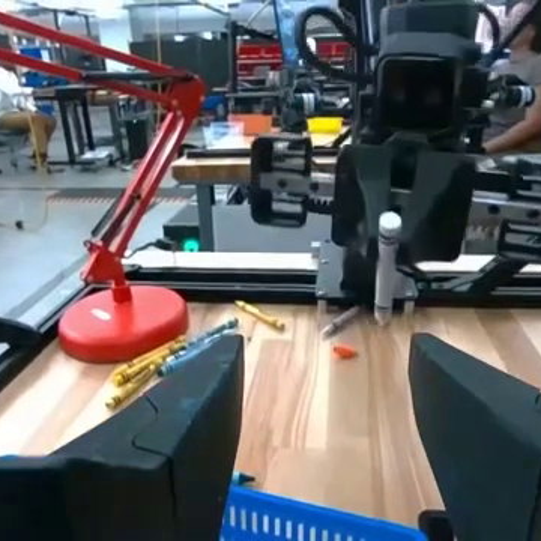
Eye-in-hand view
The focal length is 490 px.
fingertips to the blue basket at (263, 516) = Left by 2.3 cm; down by 17.3 cm; forward by 12.1 cm
